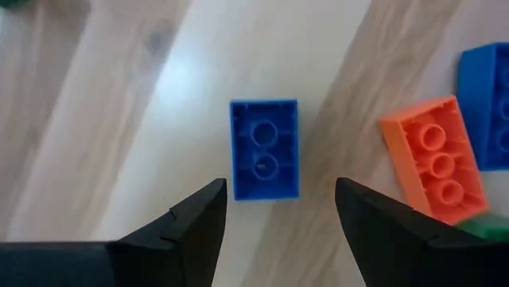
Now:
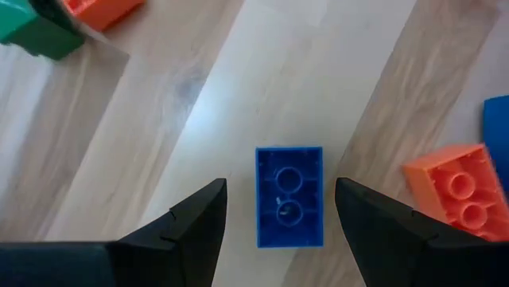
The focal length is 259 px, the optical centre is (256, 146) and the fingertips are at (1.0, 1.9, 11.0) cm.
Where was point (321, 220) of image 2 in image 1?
[297, 173]
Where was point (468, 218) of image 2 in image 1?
[437, 167]
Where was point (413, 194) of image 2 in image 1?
[388, 146]
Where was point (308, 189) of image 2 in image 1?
[283, 143]
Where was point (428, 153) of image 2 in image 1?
[403, 106]
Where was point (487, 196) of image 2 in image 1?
[456, 147]
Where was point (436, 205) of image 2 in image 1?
[408, 156]
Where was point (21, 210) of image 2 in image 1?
out of view
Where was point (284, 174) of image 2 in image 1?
[259, 128]
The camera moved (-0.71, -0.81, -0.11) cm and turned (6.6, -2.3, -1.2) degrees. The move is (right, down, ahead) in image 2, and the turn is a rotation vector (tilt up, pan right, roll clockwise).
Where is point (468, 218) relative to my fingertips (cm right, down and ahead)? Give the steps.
In image 1: (437, 167)
Lens distortion: small
Without the rotation = (437, 167) rotated by (-6.6, 2.3, 1.2) degrees = (455, 203)
Parallax in y = 203 - 218 = -15 px
Pixels from centre = 203 - 146 = 57 px
Depth = (focal length × move down - pixels from centre × move ahead) / parallax = (259 × (-0.81) - 57 × (-0.11)) / (-15) = (-209.79 - (-6.27)) / (-15) = -203.52 / (-15) = 13.6 cm
Right of the camera ≈ 11.3 cm
Down from the camera ≈ 3.8 cm
Offset = (right, down, depth) - fingertips = (11.3, 3.8, 13.6) - (1.0, 1.9, 11.0) = (10.3, 1.9, 2.6) cm
Would closing now pinch that exact spot? no
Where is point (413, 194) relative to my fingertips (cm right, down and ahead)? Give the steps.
In image 1: (388, 146)
Lens distortion: small
Without the rotation = (388, 146) rotated by (-6.6, 2.3, 1.2) degrees = (402, 179)
Parallax in y = 179 - 194 = -15 px
Pixels from centre = 179 - 146 = 33 px
Depth = (focal length × move down - pixels from centre × move ahead) / parallax = (259 × (-0.81) - 33 × (-0.11)) / (-15) = (-209.79 - (-3.63)) / (-15) = -206.16 / (-15) = 13.7 cm
Right of the camera = (x - centre x) × depth / focal length = (413 - 256) × 13.7 / 259 = 8.3 cm
Down from the camera = (y - centre y) × depth / focal length = (194 - 146) × 13.7 / 259 = 2.5 cm
Offset = (right, down, depth) - fingertips = (8.3, 2.5, 13.7) - (1.0, 1.9, 11.0) = (7.3, 0.6, 2.7) cm
Would closing now pinch that exact spot? no
